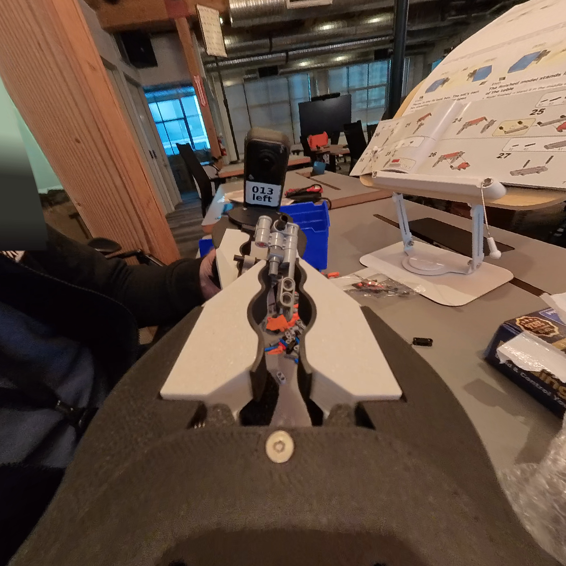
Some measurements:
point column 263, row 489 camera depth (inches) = 1.7
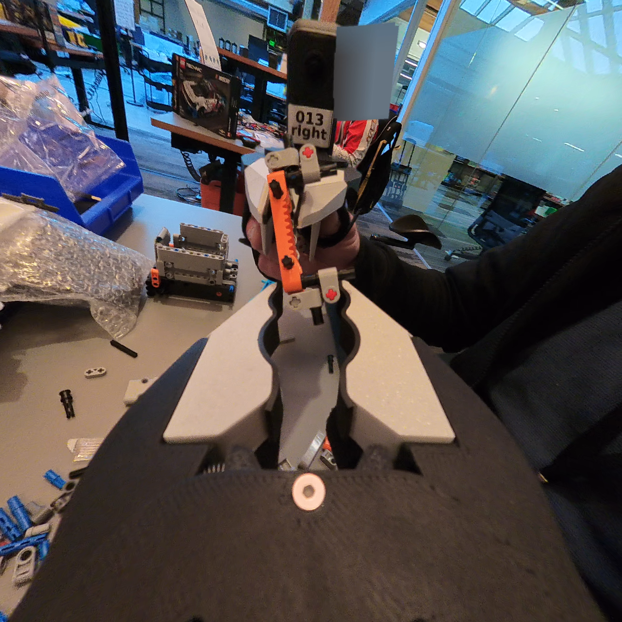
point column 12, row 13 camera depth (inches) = 69.1
